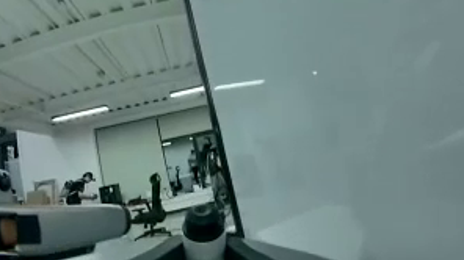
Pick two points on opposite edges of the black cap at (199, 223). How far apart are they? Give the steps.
Real span ≈ 1.6 cm
Edge pixels: (184, 223), (223, 223)
Apparent span = 223 - 184 = 39 px
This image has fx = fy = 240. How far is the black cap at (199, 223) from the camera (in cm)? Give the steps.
Distance from the camera = focal length · real span / apparent span = 240 · 1.6 / 39 = 9.8 cm
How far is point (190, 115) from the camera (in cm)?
407.9
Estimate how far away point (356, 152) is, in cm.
6.6
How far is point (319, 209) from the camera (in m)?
0.09
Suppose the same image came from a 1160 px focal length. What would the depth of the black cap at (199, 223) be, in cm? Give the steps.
Distance from the camera = focal length · real span / apparent span = 1160 · 1.6 / 39 = 47.6 cm
